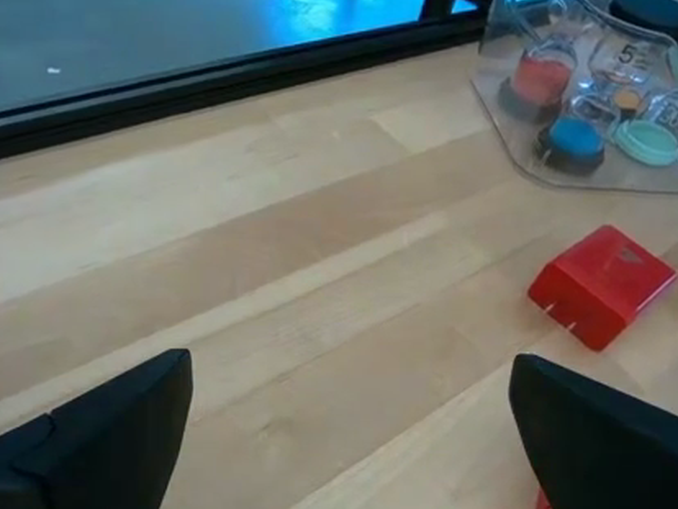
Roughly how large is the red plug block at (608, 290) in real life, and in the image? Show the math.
Actual span ≈ 4.4 cm
Opposite edges: (567, 249), (634, 316)
Span in the image = √((634 − 567)² + (316 − 249)²) = 95 px
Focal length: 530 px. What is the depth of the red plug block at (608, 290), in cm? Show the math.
Distance = focal length × actual span / span in the image = 530 × 4.4 / 95 = 24.5 cm
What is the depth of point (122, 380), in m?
0.089
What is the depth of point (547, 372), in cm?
9.4
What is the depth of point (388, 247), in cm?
28.7
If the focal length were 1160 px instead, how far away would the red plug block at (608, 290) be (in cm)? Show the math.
Distance = focal length × actual span / span in the image = 1160 × 4.4 / 95 = 53.7 cm
